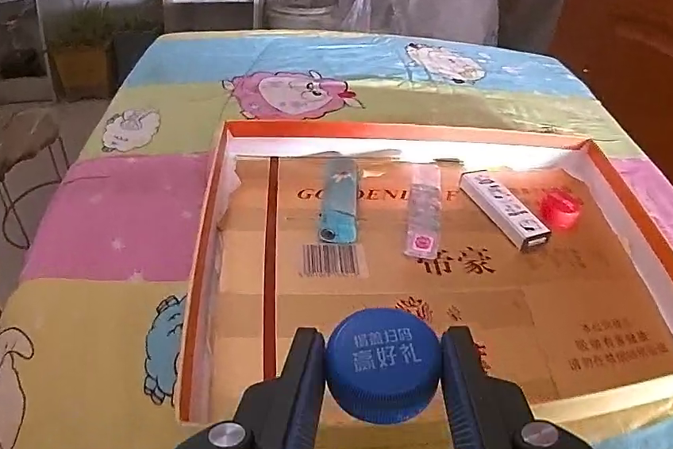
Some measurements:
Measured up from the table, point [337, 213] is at 1.9 centimetres.
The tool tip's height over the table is 10.3 centimetres.
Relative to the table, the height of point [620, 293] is 0.0 centimetres.
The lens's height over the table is 21.4 centimetres.
